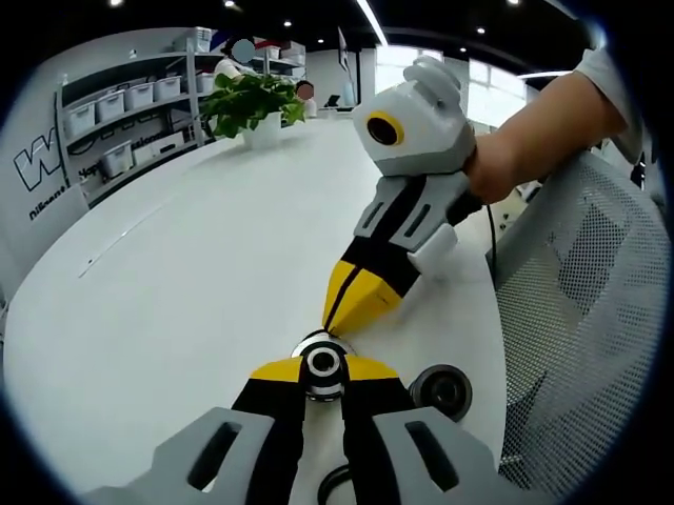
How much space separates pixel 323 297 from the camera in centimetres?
18.7

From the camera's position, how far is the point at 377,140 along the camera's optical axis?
13.9cm

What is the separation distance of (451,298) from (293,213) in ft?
0.736

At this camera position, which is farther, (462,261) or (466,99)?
(466,99)

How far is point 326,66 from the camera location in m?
3.672

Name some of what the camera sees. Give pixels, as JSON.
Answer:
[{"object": "mesh chair", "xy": [590, 316]}]

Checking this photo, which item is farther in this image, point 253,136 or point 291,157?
point 253,136

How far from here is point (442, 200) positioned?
120 mm

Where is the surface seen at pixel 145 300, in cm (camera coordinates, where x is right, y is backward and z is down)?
(-20.6, -17.8, 4.7)

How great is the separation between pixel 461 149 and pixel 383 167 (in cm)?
6.8

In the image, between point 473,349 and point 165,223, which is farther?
point 165,223

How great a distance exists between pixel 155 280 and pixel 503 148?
1.256ft

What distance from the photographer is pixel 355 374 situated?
3.53 inches

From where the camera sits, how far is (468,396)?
0.098m

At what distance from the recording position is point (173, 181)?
52.0cm

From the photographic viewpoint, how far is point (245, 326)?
0.163 meters

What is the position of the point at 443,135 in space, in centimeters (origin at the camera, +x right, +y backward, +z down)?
(6.5, -10.6, -7.2)
